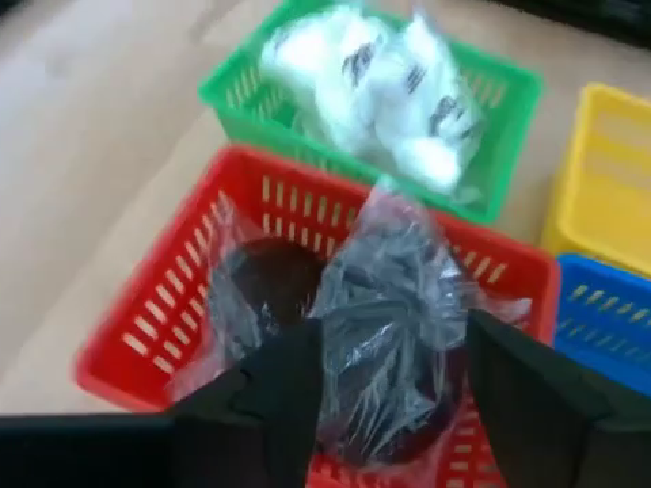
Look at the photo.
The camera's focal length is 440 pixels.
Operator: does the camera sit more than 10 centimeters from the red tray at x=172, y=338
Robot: Yes.
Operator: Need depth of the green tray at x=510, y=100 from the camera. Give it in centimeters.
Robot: I'd say 23.7 centimeters.
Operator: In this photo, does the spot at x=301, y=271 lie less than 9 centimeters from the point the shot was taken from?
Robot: No.
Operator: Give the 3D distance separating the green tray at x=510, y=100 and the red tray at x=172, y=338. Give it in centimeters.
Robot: It's about 21.0 centimeters.
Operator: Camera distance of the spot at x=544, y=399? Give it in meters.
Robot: It's roughly 0.067 meters from the lens.
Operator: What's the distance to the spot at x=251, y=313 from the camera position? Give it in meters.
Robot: The camera is 0.165 meters from the spot at x=251, y=313.
